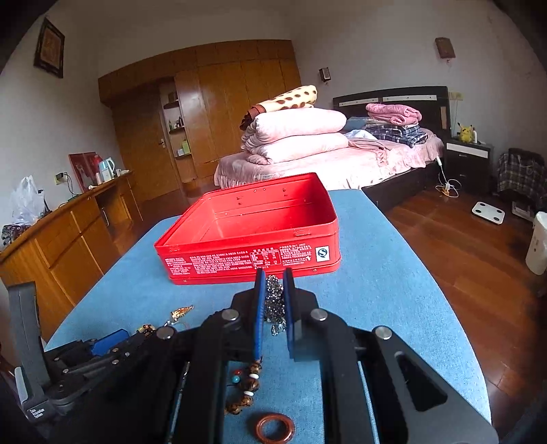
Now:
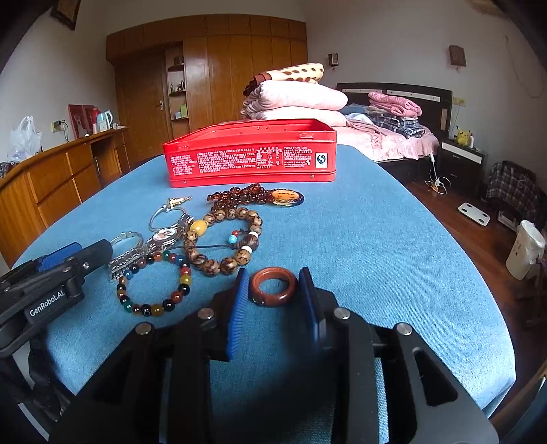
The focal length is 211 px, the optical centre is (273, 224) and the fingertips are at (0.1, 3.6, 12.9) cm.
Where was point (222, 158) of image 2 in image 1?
[216, 261]
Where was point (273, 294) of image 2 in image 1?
[275, 439]
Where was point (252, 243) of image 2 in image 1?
[253, 387]
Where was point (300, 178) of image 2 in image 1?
[302, 273]
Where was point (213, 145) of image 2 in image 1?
[204, 249]
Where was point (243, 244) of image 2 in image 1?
[245, 388]
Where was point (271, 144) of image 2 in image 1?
[266, 246]
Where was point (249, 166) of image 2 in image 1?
[245, 267]
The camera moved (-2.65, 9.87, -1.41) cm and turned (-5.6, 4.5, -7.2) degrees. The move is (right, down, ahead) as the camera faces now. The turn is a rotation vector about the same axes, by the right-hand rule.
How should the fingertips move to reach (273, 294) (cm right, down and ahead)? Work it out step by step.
In image 1: (275, 439)
Lens distortion: too large to triangulate
Depth ~ 11.3 cm
Right of the camera ~ 0.0 cm
Down from the camera ~ 3.9 cm
From the fingertips = (right, down, depth) - fingertips = (0.0, 3.9, 11.3) - (0.1, 3.6, 12.9) = (-0.1, 0.3, -1.6) cm
Would closing now pinch that exact spot? yes
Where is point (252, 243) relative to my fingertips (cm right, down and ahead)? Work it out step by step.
In image 1: (253, 387)
Lens distortion: too large to triangulate
Depth ~ 15.1 cm
Right of the camera = (x - centre x) * depth / focal length = (252 - 273) * 15.1 / 211 = -1.5 cm
Down from the camera = (y - centre y) * depth / focal length = (243 - 224) * 15.1 / 211 = 1.4 cm
From the fingertips = (right, down, depth) - fingertips = (-1.5, 1.4, 15.1) - (0.1, 3.6, 12.9) = (-1.6, -2.2, 2.2) cm
Would closing now pinch that exact spot? no
